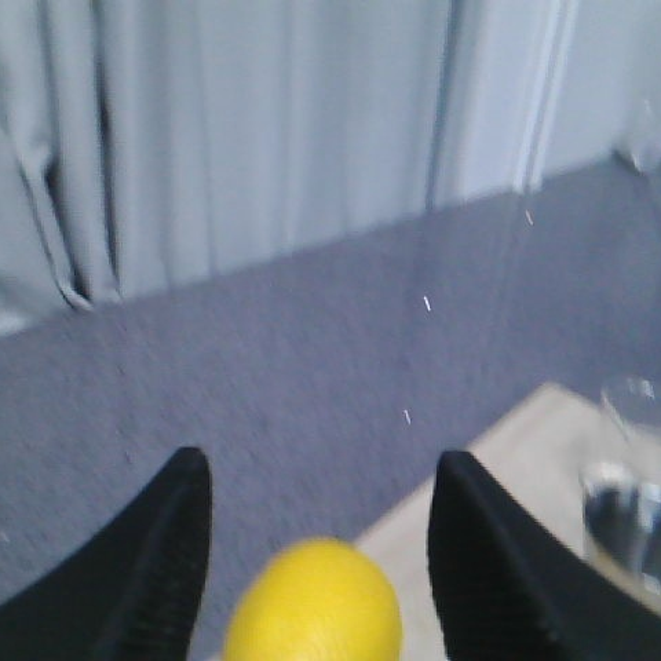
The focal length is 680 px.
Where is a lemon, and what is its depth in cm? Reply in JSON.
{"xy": [322, 605], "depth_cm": 25.9}
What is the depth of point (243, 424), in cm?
47.3
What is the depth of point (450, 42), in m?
0.812
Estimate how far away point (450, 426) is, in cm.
49.9
